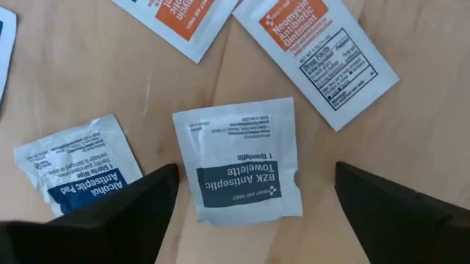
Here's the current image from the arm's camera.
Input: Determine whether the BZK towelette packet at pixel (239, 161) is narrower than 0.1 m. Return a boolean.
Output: true
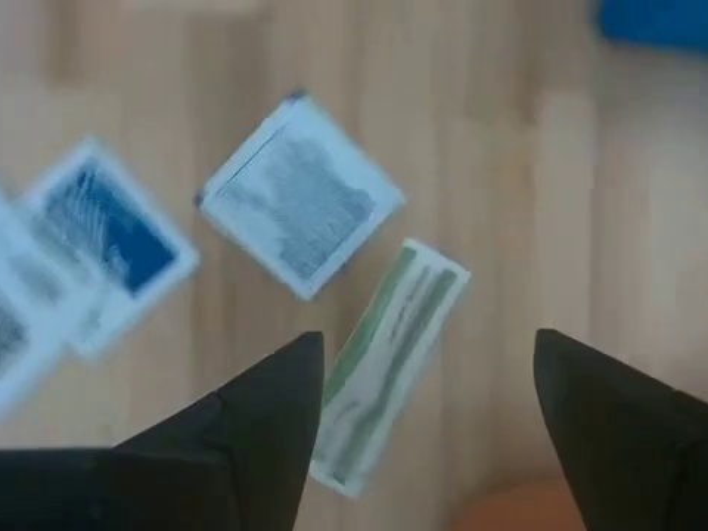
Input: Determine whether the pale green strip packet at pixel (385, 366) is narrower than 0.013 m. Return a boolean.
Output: false
